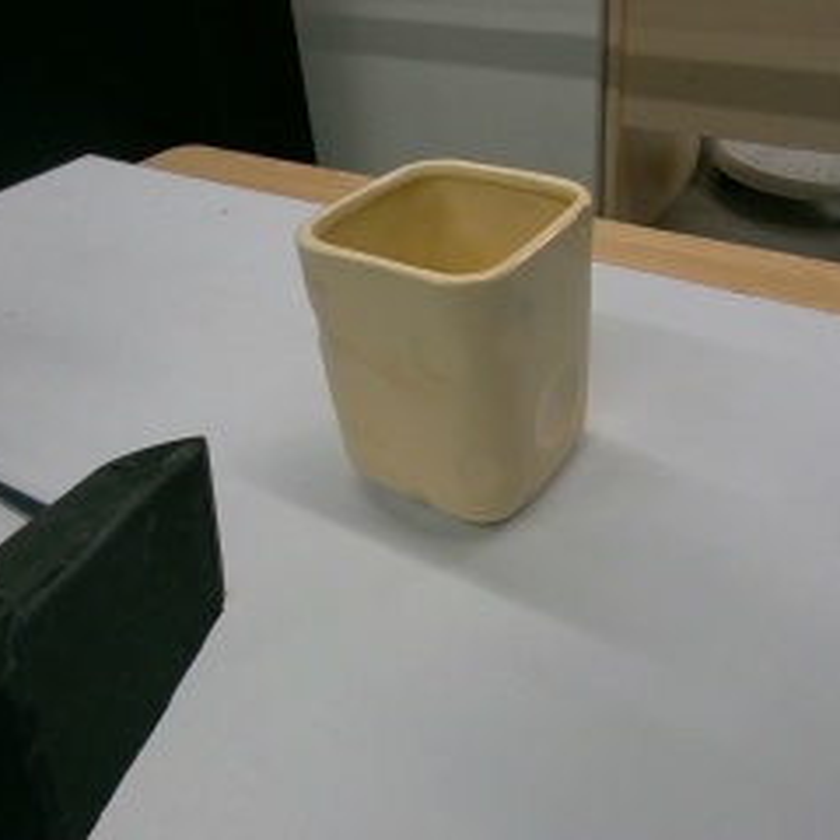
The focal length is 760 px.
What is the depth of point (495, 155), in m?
1.626
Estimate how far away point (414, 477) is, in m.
0.283
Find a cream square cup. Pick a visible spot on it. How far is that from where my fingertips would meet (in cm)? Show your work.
Where the fingertips would meet: pixel (552, 463), depth ~ 11.2 cm
Cream square cup: pixel (495, 274), depth ~ 22.1 cm
Forward = object depth - fingertip depth = 22.1 - 11.2 = 10.9 cm
Right of the fingertips ~ -0.8 cm
Down from the fingertips ~ -4.8 cm
Total distance = sqrt(forward**2 + right**2 + down**2) = sqrt(10.9**2 + (-0.8)**2 + (-4.8)**2) = 11.9 cm
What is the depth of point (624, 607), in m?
0.258
